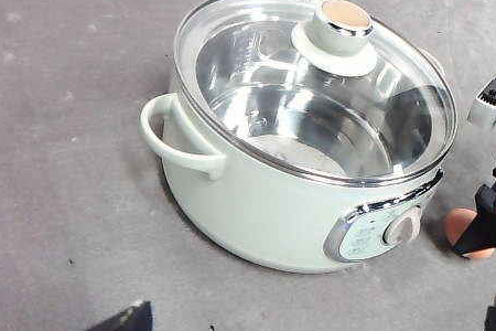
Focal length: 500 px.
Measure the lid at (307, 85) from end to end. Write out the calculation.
Real span ≈ 23.9 cm
Opposite edges: (174, 57), (454, 116)
Apparent span = √((454 − 174)² + (116 − 57)²) = 286 px
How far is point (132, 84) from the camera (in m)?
0.549
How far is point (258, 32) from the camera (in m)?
0.461
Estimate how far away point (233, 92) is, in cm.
48.0
